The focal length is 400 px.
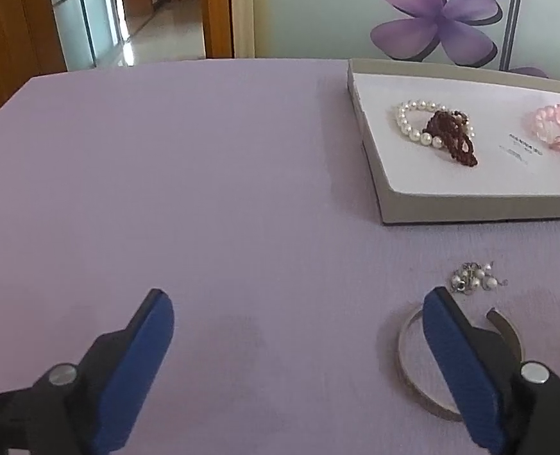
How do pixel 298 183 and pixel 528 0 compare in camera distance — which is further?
pixel 528 0

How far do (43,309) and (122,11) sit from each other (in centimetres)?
324.4

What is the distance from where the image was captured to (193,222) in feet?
0.785

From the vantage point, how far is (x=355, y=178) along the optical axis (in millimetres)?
264

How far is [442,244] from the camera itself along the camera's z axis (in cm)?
22.3

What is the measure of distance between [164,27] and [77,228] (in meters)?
3.075

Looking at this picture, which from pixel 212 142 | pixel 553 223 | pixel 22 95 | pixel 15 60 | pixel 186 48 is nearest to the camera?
pixel 553 223

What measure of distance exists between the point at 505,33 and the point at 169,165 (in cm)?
75.4

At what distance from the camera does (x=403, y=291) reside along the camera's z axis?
0.202m

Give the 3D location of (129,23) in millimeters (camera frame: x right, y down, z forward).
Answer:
(-1305, -1694, 2842)

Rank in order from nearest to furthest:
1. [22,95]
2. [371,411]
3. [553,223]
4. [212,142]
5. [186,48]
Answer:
[371,411] < [553,223] < [212,142] < [22,95] < [186,48]

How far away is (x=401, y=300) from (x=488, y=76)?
0.283 metres

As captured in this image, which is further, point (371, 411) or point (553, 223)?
point (553, 223)

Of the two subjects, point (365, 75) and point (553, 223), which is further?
point (365, 75)

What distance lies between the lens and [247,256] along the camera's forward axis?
8.71 inches

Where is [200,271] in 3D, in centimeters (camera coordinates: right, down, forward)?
(-4.4, 2.5, 21.3)

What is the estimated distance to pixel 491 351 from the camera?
3.13 inches

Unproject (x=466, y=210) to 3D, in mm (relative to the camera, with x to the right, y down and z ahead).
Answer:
(114, -9, 222)

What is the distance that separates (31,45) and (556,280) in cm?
176.4

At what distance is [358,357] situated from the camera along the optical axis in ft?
0.582

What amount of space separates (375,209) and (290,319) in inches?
3.73

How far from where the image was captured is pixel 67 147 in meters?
0.299

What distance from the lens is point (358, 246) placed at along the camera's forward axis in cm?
22.4
